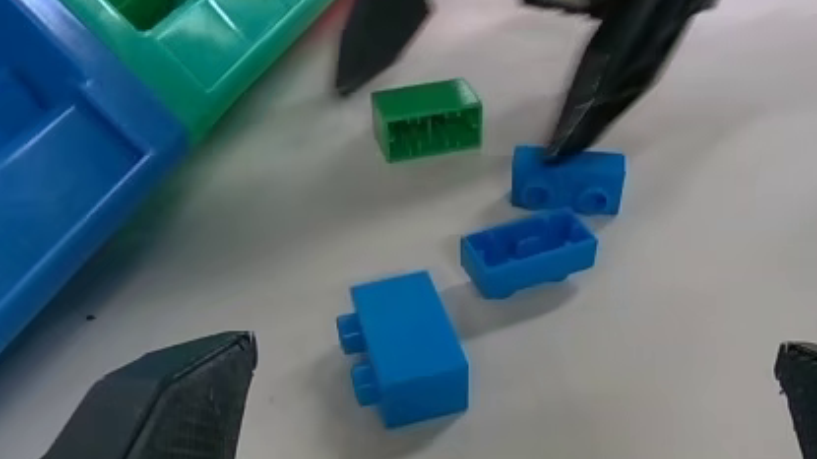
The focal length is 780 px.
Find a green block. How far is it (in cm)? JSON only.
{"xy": [422, 121], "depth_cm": 24.9}
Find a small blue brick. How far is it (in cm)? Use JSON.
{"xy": [410, 371], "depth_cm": 16.8}
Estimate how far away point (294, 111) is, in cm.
27.4
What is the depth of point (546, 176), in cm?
22.6
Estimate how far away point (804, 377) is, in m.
0.097
